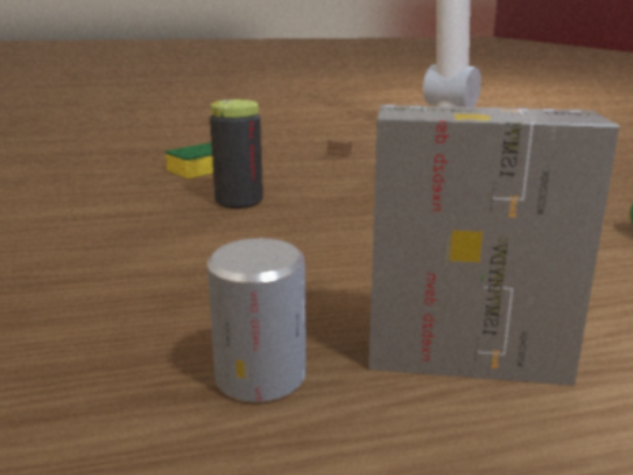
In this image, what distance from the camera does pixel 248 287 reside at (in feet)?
1.348

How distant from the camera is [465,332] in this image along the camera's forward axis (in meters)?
0.464

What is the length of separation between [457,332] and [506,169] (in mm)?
139

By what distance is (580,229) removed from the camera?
1.372ft

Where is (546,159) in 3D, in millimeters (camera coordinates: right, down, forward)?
(164, -56, 402)

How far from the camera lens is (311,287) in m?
0.630

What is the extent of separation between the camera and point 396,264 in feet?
1.477

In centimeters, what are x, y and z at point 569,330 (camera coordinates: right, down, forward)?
(19.9, 7.3, 45.0)

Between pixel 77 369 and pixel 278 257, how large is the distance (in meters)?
0.206

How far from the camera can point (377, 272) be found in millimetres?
455

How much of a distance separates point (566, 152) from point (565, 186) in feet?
0.083

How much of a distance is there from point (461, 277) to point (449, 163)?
9.3 cm

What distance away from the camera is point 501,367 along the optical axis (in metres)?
0.472

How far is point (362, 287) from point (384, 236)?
0.637ft

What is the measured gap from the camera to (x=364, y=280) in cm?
64.4

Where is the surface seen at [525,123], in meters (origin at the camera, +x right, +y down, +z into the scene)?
(0.147, -0.080, 0.395)

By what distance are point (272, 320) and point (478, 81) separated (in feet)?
3.089

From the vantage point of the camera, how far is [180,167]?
101.4 centimetres
